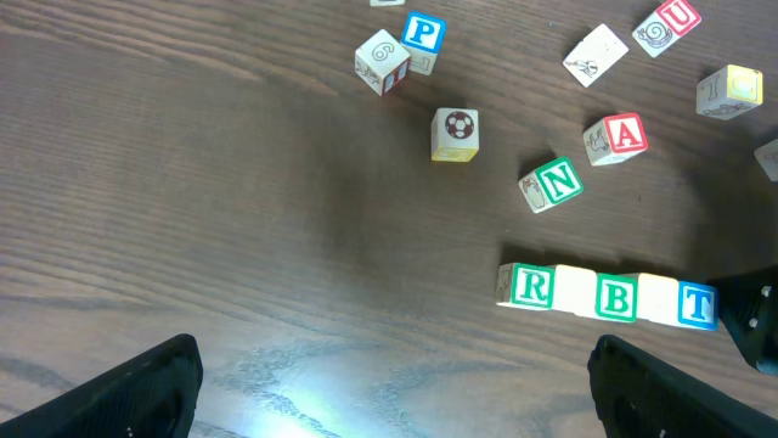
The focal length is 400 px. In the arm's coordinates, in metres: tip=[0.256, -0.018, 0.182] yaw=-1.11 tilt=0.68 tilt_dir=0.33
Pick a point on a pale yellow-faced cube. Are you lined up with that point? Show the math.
Pale yellow-faced cube: at (455, 122)
Spot straight below the gripper: (361, 323)
Gap right in the picture: about 0.062 m
Gap up in the picture: about 0.141 m
Picture right, in the arm's axes = (cos(yaw), sin(yaw)) = (cos(-1.11), sin(-1.11)) = (0.445, -0.896)
Picture up, in the arm's axes = (-sin(yaw), cos(yaw)) = (0.896, 0.445)
Move = gap right * picture right + gap up * picture up = 0.062 * (0.445, -0.896) + 0.141 * (0.896, 0.445) = (0.154, 0.007) m
New position = tip + move = (0.256, -0.018) + (0.154, 0.007) = (0.410, -0.011) m
Length of the move = sqrt(0.154^2 + 0.007^2) = 0.154 m
Lined up (within 0.02 m)? 0.154 >= 0.02, so no
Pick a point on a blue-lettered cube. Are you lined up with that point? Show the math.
Blue-lettered cube: at (426, 28)
Spot straight below the gripper: (361, 323)
Gap right in the picture: about 0.041 m
Gap up in the picture: about 0.216 m
Picture right, in the arm's axes = (cos(yaw), sin(yaw)) = (cos(-1.11), sin(-1.11)) = (0.445, -0.896)
Picture up, in the arm's axes = (-sin(yaw), cos(yaw)) = (0.896, 0.445)
Move = gap right * picture right + gap up * picture up = 0.041 * (0.445, -0.896) + 0.216 * (0.896, 0.445) = (0.212, 0.059) m
New position = tip + move = (0.256, -0.018) + (0.212, 0.059) = (0.468, 0.041) m
Length of the move = sqrt(0.212^2 + 0.059^2) = 0.220 m
Lined up (within 0.02 m)? 0.220 >= 0.02, so no
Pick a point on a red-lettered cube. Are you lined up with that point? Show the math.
Red-lettered cube: at (614, 139)
Spot straight below the gripper: (361, 323)
Gap right in the picture: about 0.183 m
Gap up in the picture: about 0.135 m
Picture right, in the arm's axes = (cos(yaw), sin(yaw)) = (cos(-1.11), sin(-1.11)) = (0.445, -0.896)
Picture up, in the arm's axes = (-sin(yaw), cos(yaw)) = (0.896, 0.445)
Move = gap right * picture right + gap up * picture up = 0.183 * (0.445, -0.896) + 0.135 * (0.896, 0.445) = (0.202, -0.104) m
New position = tip + move = (0.256, -0.018) + (0.202, -0.104) = (0.458, -0.122) m
Length of the move = sqrt(0.202^2 + (-0.104)^2) = 0.227 m
Lined up (within 0.02 m)? 0.227 >= 0.02, so no
